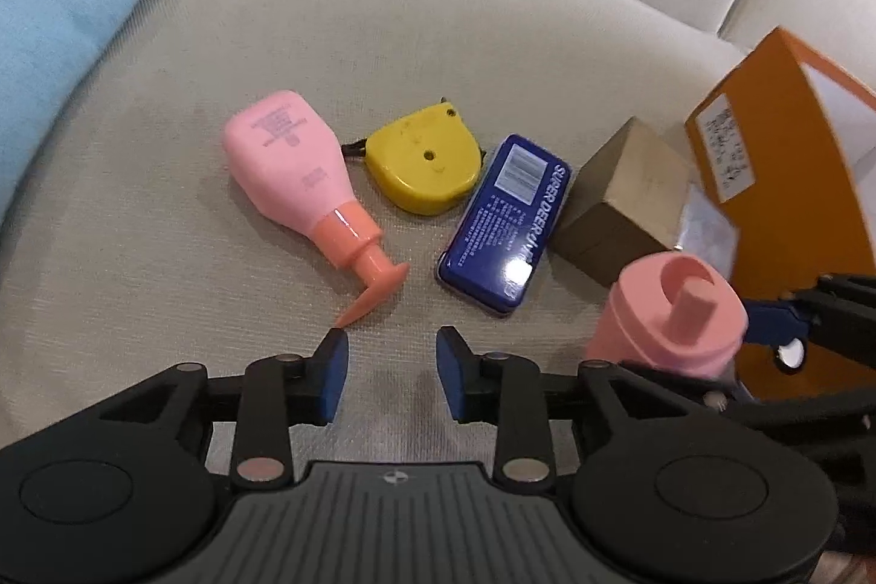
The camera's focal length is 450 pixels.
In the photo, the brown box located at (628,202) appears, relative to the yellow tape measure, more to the right.
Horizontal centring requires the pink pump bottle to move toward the right.
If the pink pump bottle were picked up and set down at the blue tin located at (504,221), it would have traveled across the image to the right.
